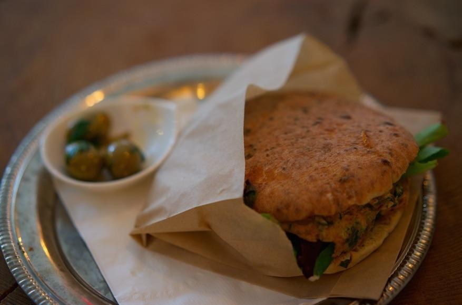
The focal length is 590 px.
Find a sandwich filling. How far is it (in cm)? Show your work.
Pixel: (346, 222)
Edges: (286, 231), (403, 201)
Size in pixels = √((403 − 286)² + (231 − 201)²) = 121 px
Real size ≈ 6.6 cm
Depth = focal length × real size ÷ size in pixels = 590 × 6.6 ÷ 121 = 32.2 cm
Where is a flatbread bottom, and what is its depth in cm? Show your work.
Pixel: (368, 241)
Edges: (325, 273), (403, 210)
Size in pixels = √((403 − 325)² + (273 − 210)²) = 100 px
Real size ≈ 5.7 cm
Depth = focal length × real size ÷ size in pixels = 590 × 5.7 ÷ 100 = 33.6 cm
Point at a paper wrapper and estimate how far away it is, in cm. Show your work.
Pixel: (220, 179)
Edges: (235, 276), (294, 37)
Size in pixels = √((294 − 235)² + (276 − 37)²) = 246 px
Real size ≈ 14.5 cm
Depth = focal length × real size ÷ size in pixels = 590 × 14.5 ÷ 246 = 34.8 cm
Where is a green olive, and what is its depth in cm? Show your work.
Pixel: (90, 129)
Edges: (67, 136), (110, 123)
Size in pixels = √((110 − 67)² + (136 − 123)²) = 45 px
Real size ≈ 3.3 cm
Depth = focal length × real size ÷ size in pixels = 590 × 3.3 ÷ 45 = 43.3 cm
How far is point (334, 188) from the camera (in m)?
0.314
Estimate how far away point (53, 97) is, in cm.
49.5
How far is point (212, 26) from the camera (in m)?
0.585
